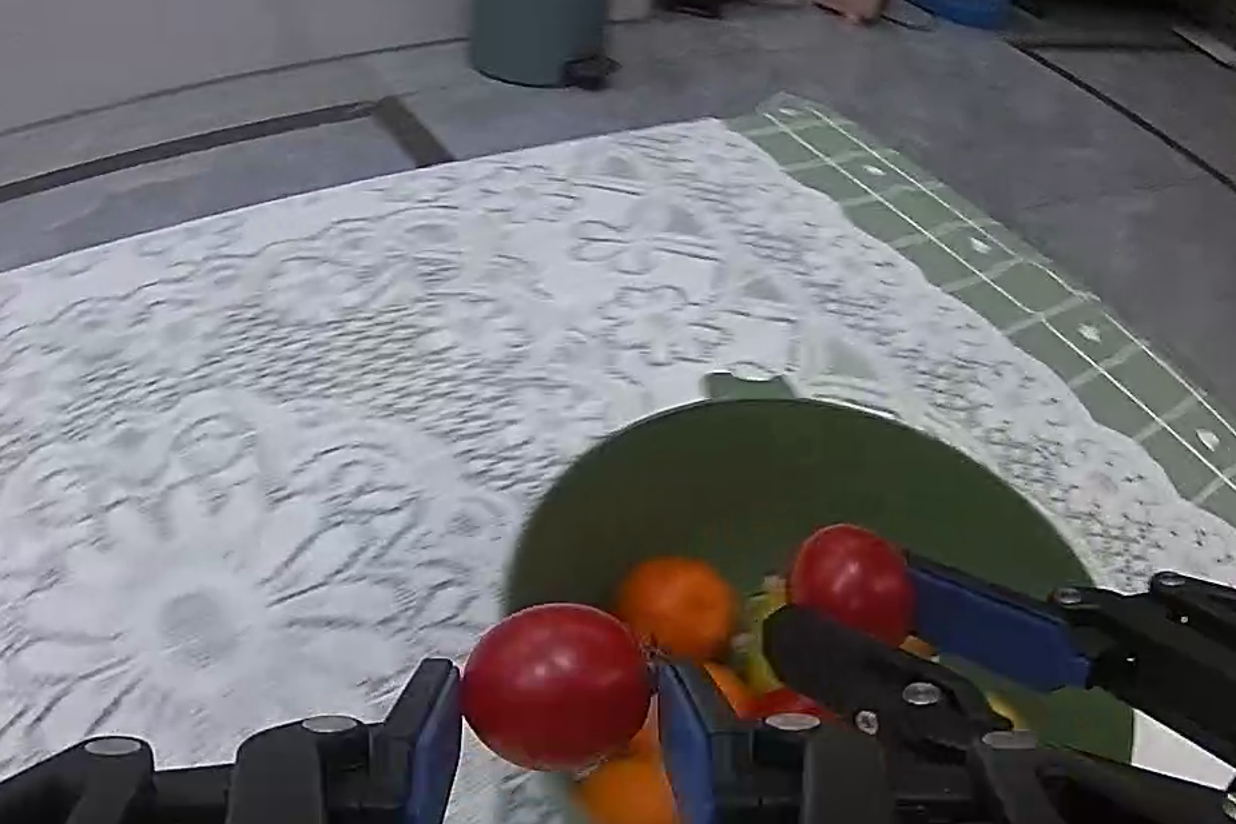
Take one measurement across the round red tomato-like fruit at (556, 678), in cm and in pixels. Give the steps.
Actual span ≈ 2.7 cm
Opposite edges: (556, 604), (556, 769)
Span in the image = 769 - 604 = 165 px
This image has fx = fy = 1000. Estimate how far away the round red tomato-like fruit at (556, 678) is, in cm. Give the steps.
Depth = focal length * actual span / span in the image = 1000 * 2.7 / 165 = 16.4 cm
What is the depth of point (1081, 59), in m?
2.237
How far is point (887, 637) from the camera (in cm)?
20.1
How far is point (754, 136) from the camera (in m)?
0.681
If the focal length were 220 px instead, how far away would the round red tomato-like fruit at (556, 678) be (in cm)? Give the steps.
Depth = focal length * actual span / span in the image = 220 * 2.7 / 165 = 3.6 cm
